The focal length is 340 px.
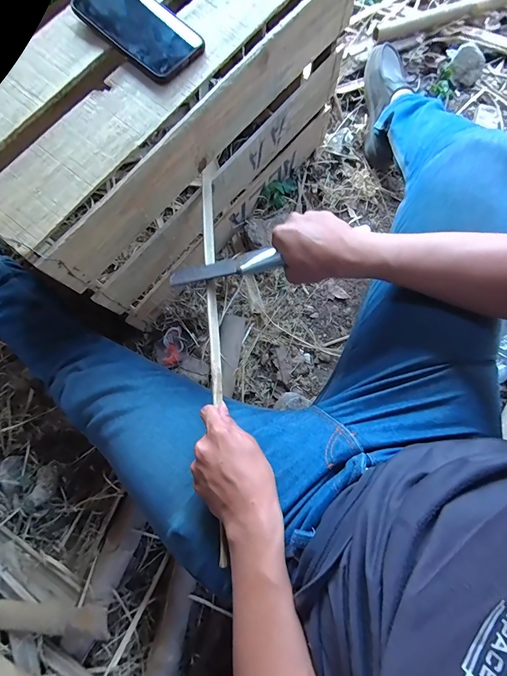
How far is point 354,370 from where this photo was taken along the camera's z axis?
42.9cm

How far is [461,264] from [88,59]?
49.0cm

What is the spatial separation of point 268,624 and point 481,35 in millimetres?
1225

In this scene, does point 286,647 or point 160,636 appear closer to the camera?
point 286,647

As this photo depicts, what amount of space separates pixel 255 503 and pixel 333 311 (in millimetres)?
446

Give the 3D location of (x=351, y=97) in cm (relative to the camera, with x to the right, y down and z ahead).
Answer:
(23.6, -57.4, 77.9)

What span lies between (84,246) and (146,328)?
0.32 meters

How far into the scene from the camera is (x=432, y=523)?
25.7cm

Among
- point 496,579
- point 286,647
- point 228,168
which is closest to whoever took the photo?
point 496,579

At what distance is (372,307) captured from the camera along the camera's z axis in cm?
43.8

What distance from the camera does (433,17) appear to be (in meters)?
0.81

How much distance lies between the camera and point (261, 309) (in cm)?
68.5

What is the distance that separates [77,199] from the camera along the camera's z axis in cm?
37.3

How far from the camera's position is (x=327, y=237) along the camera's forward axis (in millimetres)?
390

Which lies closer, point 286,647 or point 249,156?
point 286,647

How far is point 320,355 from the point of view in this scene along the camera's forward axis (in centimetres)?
66.8

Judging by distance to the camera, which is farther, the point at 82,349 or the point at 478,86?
the point at 478,86

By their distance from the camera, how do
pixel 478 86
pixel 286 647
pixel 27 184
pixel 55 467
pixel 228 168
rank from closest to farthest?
pixel 286 647 < pixel 27 184 < pixel 228 168 < pixel 55 467 < pixel 478 86

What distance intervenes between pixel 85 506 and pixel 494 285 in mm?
695

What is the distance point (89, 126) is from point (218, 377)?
0.33 m

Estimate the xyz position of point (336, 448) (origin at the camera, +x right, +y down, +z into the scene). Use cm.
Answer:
(9.2, 12.2, 37.2)

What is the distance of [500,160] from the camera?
1.214 feet

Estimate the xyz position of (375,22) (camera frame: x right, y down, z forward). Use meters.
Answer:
(0.303, -0.778, 0.797)
